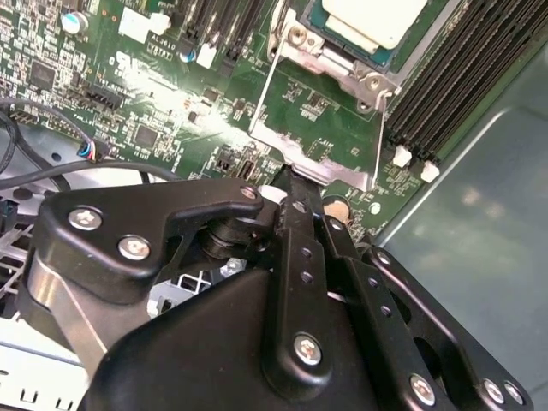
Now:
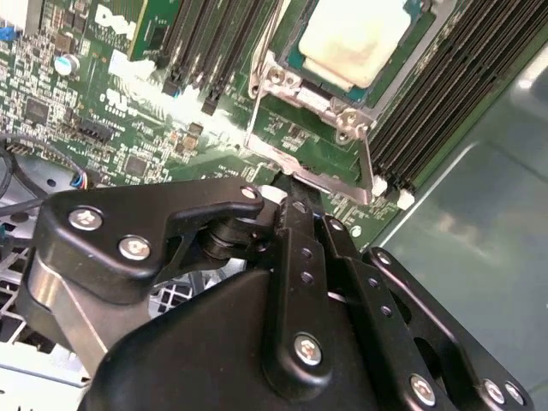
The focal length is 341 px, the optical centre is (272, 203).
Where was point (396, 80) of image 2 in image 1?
[422, 41]
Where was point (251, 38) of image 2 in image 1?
out of view
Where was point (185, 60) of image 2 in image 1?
[201, 18]
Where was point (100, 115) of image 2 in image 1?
[109, 80]
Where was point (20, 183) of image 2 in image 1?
[23, 154]
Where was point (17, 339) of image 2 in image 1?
[21, 316]
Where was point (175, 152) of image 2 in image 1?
[187, 121]
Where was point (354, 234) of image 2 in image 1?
[373, 211]
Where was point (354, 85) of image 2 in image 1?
[380, 46]
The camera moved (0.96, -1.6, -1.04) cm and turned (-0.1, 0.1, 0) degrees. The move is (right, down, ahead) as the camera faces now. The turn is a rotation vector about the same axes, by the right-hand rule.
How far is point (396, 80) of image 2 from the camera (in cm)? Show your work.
In image 1: (422, 41)
Lens distortion: small
With the camera's turn undone = (422, 41) rotated by (0.1, -0.1, 0) degrees = (421, 40)
Shift in y = 40 − 80 = -40 px
Pixels from centre = 40 − 203 = -163 px
Depth = (focal length × move down − pixels from centre × move ahead) / shift = (341 × (-1.6) − (-163) × (-1.04)) / (-40) = (-545.6 − 169.52) / (-40) = -715.12 / (-40) = 17.9 cm
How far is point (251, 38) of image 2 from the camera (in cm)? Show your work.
In image 1: out of view, so can't triangulate
Estimated depth ≈ 16.6 cm
